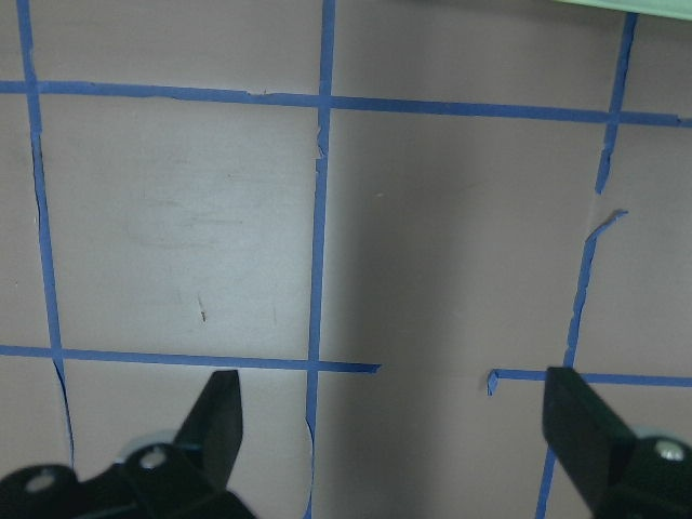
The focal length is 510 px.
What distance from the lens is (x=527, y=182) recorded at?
0.422 meters

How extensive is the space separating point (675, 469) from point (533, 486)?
464 mm

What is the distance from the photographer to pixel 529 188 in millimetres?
424

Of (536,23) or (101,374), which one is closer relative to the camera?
(536,23)

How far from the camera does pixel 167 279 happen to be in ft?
1.451

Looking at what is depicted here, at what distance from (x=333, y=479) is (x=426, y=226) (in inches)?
10.54

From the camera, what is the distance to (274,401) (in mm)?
476

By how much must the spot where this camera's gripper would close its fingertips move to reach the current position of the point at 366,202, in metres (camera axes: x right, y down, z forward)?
(-0.002, -0.085, 0.267)

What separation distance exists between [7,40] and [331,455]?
45.1 centimetres

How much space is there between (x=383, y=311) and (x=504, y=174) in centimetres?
15.7

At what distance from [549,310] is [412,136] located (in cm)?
19.8

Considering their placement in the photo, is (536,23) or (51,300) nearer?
(536,23)

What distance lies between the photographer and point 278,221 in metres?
0.429

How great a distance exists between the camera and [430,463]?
494 mm

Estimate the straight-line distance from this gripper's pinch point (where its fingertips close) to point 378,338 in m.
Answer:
0.302

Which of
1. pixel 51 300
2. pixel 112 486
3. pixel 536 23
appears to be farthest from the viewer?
pixel 51 300

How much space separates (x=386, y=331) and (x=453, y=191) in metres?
0.137

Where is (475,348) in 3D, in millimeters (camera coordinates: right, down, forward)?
(110, 83, 462)

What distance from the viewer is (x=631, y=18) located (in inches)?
15.32

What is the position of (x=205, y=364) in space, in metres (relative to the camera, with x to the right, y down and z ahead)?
(-0.137, 0.099, 0.466)

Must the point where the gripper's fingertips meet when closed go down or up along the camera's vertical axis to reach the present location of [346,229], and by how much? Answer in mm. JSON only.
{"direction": "up", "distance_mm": 63}

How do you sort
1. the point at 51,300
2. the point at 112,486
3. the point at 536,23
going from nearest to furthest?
the point at 112,486 → the point at 536,23 → the point at 51,300

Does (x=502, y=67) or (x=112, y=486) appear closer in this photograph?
(x=112, y=486)

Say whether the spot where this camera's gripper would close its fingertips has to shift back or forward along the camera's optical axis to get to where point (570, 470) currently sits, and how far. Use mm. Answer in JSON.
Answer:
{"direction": "back", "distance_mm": 33}

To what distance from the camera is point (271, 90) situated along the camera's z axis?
0.402 m

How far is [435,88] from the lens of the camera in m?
0.403

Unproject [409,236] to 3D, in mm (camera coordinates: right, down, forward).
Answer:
(47, -19, 434)
